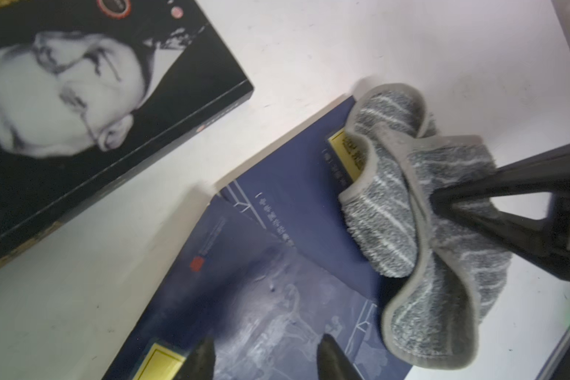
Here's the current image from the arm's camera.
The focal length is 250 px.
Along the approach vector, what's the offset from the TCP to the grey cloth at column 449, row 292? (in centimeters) 6.6 centimeters
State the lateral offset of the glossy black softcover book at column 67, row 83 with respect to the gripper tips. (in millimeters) 102 millimeters to the left
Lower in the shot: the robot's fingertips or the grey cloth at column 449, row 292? The robot's fingertips
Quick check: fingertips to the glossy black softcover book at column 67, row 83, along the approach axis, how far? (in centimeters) 7.6 centimeters
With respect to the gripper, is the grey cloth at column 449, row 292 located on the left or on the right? Right
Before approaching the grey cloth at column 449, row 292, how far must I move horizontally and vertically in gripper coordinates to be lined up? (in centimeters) 12.6 centimeters to the right, then 3.9 centimeters down
